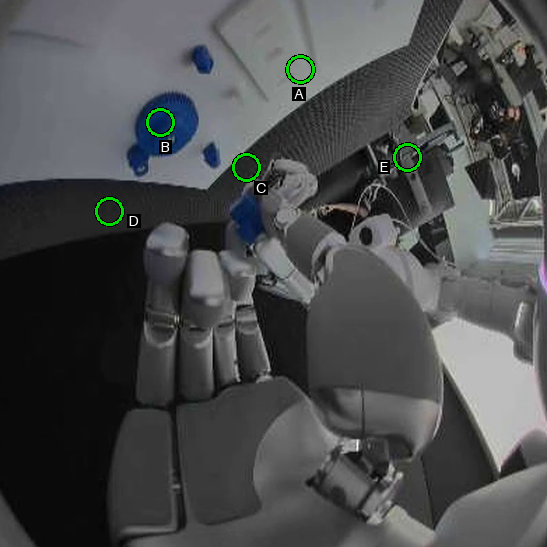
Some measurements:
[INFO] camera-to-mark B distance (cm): 12.4
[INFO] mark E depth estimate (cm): 103.4
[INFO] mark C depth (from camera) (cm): 33.6
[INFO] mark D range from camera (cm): 19.1
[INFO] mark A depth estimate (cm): 16.0
